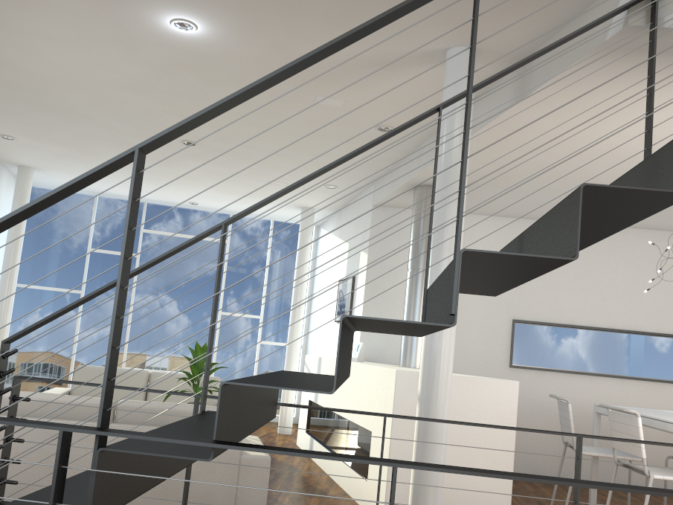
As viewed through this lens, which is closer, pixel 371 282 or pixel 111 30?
pixel 111 30

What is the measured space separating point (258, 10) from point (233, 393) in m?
2.06

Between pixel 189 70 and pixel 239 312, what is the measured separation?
176 inches

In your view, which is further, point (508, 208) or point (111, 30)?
point (508, 208)

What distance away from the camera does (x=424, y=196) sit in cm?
491

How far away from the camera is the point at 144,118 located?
15.4 feet

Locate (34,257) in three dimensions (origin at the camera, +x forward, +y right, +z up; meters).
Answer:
(7.43, -3.39, -0.06)

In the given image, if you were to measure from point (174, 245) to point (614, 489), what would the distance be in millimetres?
6988

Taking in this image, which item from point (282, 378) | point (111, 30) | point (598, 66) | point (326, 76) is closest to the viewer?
point (282, 378)

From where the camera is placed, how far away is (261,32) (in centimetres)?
323

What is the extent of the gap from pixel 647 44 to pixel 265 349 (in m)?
6.03

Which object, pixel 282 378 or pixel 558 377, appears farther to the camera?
pixel 558 377

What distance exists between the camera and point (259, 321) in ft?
26.0

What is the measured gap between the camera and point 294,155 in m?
5.24

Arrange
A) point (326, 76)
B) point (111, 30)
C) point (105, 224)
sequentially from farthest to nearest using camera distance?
point (105, 224) → point (326, 76) → point (111, 30)

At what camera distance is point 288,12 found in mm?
3007

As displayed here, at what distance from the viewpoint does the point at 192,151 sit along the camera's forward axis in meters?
5.41

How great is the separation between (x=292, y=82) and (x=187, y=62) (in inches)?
23.3

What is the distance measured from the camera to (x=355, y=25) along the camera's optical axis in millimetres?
3068

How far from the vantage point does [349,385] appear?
4.55 m

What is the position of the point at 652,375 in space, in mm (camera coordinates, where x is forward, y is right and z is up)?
(5541, 2679, -1040)

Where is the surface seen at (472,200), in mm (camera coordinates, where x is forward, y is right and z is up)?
(5249, 1082, 413)

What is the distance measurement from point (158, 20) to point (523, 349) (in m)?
3.96
